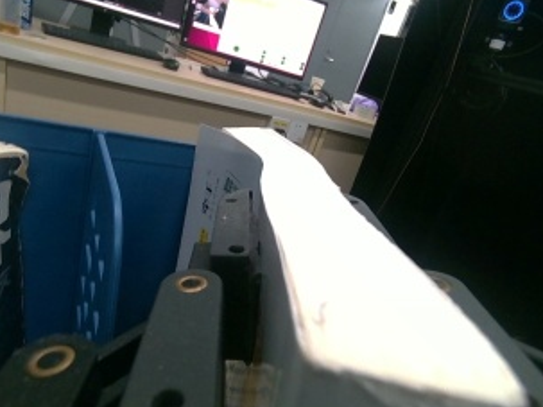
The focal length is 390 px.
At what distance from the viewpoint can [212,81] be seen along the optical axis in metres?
1.468

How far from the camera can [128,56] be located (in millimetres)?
1407

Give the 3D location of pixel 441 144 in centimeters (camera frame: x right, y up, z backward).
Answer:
(63.5, 22.2, -149.1)

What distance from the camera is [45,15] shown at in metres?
1.552

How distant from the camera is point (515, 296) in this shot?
1.333 metres

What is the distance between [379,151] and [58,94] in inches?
45.00

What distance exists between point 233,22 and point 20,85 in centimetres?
90.4

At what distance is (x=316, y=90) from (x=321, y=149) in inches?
14.39

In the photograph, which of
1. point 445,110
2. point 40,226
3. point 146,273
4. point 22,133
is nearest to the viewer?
point 22,133

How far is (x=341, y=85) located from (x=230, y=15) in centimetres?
326.7

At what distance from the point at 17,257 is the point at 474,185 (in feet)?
5.152

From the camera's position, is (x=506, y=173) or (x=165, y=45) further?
(x=165, y=45)

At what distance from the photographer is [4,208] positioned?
0.160 meters

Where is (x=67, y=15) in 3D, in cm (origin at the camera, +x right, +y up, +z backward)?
(-87.9, 80.9, -160.4)

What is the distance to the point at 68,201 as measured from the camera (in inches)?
7.16

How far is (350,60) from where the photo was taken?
4634 mm

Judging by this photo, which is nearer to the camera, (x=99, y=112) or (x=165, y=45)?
(x=99, y=112)

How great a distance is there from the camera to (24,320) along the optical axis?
20.0 centimetres

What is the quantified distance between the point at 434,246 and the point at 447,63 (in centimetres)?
70.9

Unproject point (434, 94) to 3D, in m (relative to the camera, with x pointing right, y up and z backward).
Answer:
(0.578, 0.389, -1.412)

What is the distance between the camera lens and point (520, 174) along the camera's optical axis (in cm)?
133.5

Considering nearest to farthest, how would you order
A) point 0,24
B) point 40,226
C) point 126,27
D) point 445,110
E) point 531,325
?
point 40,226, point 0,24, point 531,325, point 445,110, point 126,27

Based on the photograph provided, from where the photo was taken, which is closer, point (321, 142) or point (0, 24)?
point (0, 24)
